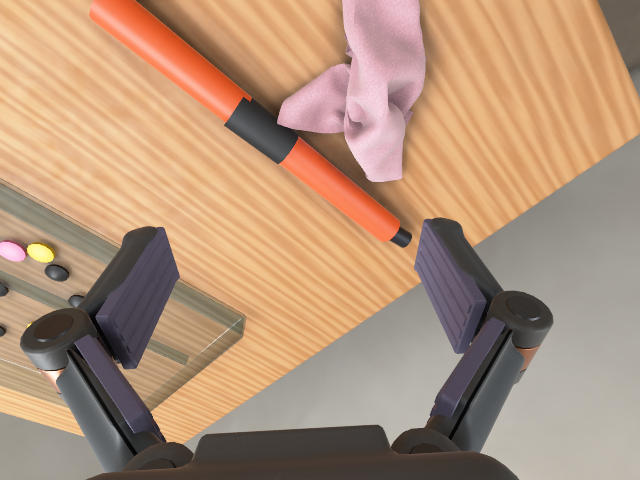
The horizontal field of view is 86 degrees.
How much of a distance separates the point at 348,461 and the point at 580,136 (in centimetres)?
59.1

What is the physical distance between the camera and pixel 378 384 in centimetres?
115.8

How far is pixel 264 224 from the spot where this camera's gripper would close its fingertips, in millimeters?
418

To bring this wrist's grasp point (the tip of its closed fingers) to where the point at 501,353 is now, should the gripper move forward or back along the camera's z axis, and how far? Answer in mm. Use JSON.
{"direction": "back", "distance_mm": 53}

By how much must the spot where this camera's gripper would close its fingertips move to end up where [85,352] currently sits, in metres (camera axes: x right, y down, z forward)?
(-0.047, 0.024, -0.054)

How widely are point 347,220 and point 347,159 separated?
103 mm

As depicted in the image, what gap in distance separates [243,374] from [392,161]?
0.583 m

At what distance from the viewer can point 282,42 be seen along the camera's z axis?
0.400 metres

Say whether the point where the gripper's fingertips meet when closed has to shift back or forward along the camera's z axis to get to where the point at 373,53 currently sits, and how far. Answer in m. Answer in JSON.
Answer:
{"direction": "forward", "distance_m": 0.225}

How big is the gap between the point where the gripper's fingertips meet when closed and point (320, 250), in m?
0.446

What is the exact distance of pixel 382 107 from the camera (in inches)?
14.64

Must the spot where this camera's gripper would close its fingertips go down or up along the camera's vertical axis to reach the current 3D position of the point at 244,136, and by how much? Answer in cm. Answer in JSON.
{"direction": "up", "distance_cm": 12.9}

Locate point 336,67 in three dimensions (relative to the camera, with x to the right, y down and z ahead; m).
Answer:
(0.020, -0.209, 0.415)

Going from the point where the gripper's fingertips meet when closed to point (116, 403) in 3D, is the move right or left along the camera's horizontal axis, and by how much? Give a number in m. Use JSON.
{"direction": "left", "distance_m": 0.034}

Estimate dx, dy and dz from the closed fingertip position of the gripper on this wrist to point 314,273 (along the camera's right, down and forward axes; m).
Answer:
(-0.001, 0.057, 0.475)

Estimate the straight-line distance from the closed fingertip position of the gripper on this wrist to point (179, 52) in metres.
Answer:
0.337

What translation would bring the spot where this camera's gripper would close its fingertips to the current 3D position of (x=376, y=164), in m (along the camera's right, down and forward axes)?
(0.083, -0.102, 0.316)

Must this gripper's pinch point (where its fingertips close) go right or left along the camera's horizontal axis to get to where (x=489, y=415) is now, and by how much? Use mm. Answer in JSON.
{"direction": "right", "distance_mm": 47}

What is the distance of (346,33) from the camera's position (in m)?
0.373

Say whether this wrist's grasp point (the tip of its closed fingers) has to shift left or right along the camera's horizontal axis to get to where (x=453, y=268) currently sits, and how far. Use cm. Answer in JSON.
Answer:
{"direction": "right", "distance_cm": 5.1}
